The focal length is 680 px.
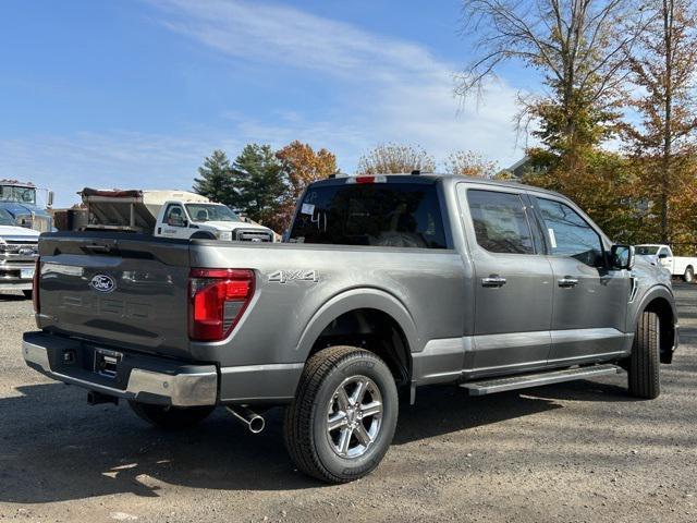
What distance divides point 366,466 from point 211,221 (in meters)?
15.4

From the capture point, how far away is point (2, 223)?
1563cm

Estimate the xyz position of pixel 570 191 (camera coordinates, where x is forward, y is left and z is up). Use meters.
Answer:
(24.80, -8.04, 2.55)

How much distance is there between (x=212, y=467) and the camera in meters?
4.42

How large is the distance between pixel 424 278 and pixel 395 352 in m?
0.52

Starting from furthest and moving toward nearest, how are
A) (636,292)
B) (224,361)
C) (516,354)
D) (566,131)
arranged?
1. (566,131)
2. (636,292)
3. (516,354)
4. (224,361)

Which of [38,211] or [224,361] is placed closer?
[224,361]

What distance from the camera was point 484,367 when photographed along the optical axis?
489cm

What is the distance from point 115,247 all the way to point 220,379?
103cm

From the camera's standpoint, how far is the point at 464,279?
4715mm

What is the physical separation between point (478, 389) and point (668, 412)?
7.92 ft

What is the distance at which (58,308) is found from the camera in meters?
4.36

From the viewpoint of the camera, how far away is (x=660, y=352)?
23.4 feet

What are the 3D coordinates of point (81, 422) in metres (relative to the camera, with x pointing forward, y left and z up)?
(5.36, 2.10, -1.26)

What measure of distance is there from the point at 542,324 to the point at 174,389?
3039 mm

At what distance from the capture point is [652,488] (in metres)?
4.12

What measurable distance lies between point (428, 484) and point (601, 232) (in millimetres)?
3158

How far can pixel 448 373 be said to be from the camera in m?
4.65

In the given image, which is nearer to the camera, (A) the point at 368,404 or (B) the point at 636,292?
(A) the point at 368,404

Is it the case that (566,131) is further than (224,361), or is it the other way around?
(566,131)

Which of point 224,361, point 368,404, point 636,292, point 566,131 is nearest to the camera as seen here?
point 224,361

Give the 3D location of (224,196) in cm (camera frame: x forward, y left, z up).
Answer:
(6225, 1125, 590)

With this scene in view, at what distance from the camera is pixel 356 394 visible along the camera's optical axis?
4.14m
